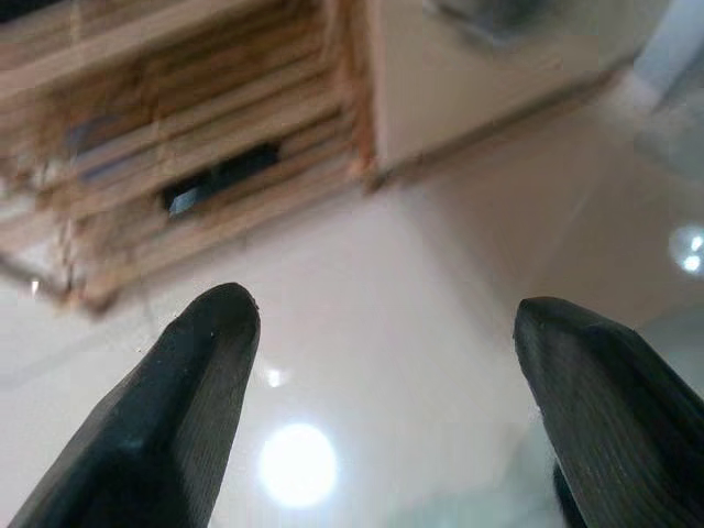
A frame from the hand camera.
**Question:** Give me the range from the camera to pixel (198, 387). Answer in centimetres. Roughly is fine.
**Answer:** Depth: 6cm.

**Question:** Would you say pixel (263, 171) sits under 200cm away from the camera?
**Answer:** Yes

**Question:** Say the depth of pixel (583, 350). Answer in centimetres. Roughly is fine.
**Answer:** That's 7cm.

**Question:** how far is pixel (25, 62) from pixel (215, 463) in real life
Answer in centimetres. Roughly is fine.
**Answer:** They're about 53cm apart.

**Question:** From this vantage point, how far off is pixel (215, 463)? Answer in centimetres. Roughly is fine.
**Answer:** Approximately 8cm.

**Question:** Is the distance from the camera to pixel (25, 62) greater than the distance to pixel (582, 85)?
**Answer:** No

